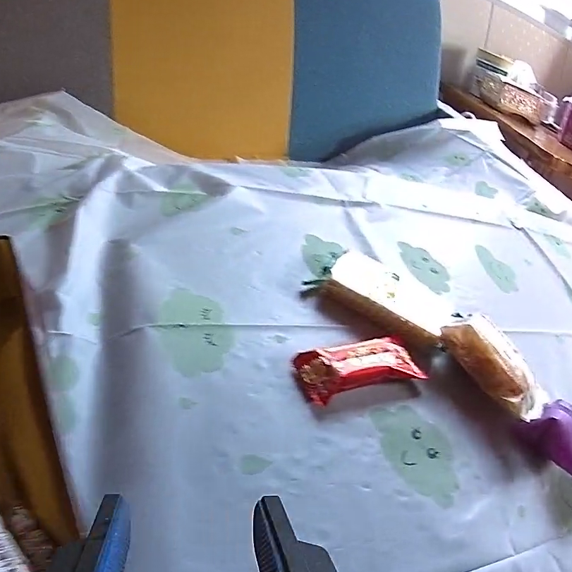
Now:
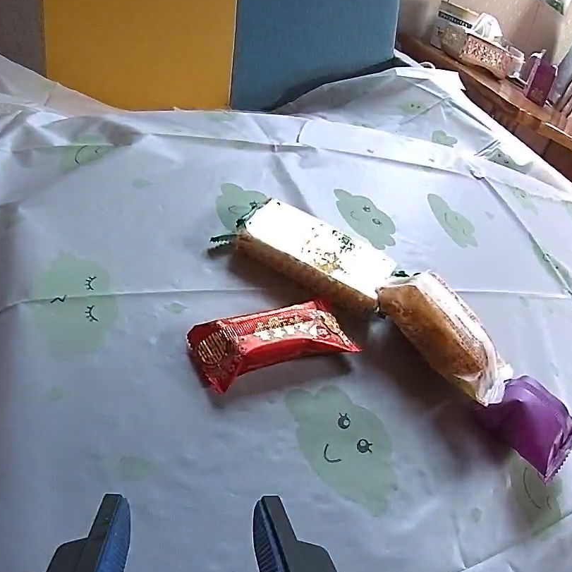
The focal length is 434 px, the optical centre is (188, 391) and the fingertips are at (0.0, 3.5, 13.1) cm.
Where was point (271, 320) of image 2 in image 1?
[359, 350]
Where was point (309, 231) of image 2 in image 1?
[381, 278]
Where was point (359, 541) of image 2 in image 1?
[430, 527]
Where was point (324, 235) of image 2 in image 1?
[392, 282]
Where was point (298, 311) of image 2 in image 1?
[379, 344]
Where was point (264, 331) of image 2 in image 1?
[354, 359]
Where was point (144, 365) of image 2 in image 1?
[258, 383]
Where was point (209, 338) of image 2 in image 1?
[310, 364]
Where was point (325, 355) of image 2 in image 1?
[400, 380]
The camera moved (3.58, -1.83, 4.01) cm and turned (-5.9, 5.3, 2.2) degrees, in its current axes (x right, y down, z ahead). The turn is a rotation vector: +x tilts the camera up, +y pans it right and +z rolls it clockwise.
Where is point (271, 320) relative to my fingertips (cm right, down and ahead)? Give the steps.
In image 1: (359, 350)
Lens distortion: too large to triangulate
Depth by eye ≈ 19.8 cm
Right of the camera = (x - centre x) × depth / focal length = (271 - 188) × 19.8 / 434 = 3.8 cm
Down from the camera = (y - centre y) × depth / focal length = (320 - 391) × 19.8 / 434 = -3.2 cm
From the fingertips = (right, down, depth) - fingertips = (3.8, -3.2, 19.8) - (0.0, 3.5, 13.1) = (3.8, -6.7, 6.7) cm
Is that point where the fingertips would close? no
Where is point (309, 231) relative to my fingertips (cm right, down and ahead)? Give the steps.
In image 1: (381, 278)
Lens distortion: too large to triangulate
Depth by eye ≈ 23.7 cm
Right of the camera ≈ 7.2 cm
Down from the camera ≈ -9.5 cm
From the fingertips = (right, down, depth) - fingertips = (7.2, -9.5, 23.7) - (0.0, 3.5, 13.1) = (7.2, -13.0, 10.6) cm
Is that point where the fingertips would close? no
